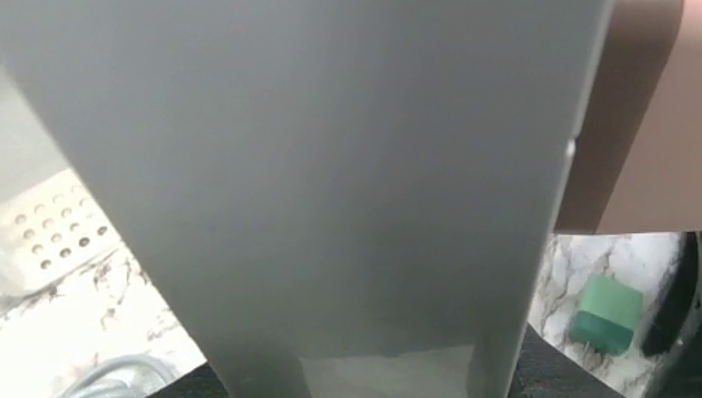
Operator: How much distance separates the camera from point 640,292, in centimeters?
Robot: Point 640,292 sits about 44 cm away.
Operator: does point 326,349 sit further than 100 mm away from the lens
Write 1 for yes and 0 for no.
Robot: 0
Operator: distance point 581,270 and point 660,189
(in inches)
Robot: About 17 in, straight-line.
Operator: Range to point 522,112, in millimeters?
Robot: Depth: 47 mm.
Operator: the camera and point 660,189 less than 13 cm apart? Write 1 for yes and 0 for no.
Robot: 1
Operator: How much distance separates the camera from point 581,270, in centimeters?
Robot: About 48 cm from the camera.
